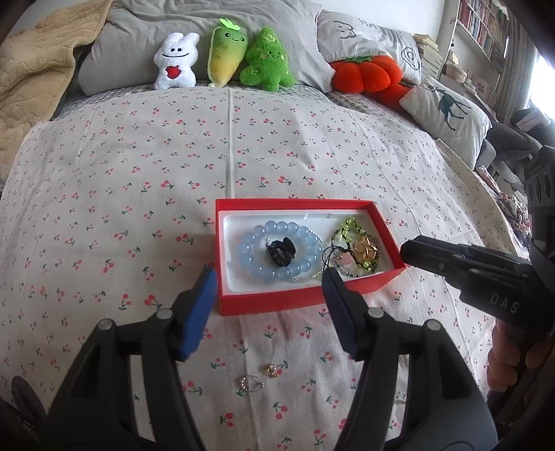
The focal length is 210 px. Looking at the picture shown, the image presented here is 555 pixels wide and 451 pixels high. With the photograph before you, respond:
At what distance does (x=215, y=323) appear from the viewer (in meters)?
0.167

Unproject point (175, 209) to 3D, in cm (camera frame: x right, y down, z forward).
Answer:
(-10.7, -1.0, 23.1)

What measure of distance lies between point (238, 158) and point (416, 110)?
74.1 centimetres

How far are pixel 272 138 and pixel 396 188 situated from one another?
0.815 feet

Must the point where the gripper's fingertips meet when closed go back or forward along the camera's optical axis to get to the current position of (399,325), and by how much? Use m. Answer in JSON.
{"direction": "back", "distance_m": 0.062}

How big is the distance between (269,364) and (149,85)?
68.5 centimetres

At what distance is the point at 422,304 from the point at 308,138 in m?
0.318

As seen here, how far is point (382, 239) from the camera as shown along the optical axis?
0.210 meters

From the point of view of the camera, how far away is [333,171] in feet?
1.097

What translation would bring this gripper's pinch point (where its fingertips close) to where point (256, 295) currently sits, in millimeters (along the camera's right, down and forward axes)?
(-8, 18, 8)

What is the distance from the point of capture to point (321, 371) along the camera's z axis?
0.499ft

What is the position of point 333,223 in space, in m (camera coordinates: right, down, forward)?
(0.070, 0.006, 0.221)

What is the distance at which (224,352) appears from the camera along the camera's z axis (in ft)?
0.491

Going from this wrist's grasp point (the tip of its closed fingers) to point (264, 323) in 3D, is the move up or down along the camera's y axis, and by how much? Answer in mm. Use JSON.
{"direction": "down", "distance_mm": 59}

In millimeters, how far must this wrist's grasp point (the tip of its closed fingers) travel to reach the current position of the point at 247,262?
42

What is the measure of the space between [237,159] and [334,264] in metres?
0.203

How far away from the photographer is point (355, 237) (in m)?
0.213

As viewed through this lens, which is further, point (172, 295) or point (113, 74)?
point (113, 74)

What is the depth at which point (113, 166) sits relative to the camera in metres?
0.253

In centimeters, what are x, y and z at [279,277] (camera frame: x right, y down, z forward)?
(0.9, 4.7, 16.7)

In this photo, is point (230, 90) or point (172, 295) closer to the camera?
point (172, 295)

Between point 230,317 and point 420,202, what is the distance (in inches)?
15.42

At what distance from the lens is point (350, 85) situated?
2.092ft

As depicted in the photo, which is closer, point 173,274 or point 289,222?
point 173,274

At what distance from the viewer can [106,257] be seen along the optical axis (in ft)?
0.572

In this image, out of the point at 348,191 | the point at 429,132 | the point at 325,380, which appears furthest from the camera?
the point at 429,132

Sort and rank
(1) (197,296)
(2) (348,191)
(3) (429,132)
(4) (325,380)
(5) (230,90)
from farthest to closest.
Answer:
(3) (429,132)
(5) (230,90)
(2) (348,191)
(4) (325,380)
(1) (197,296)
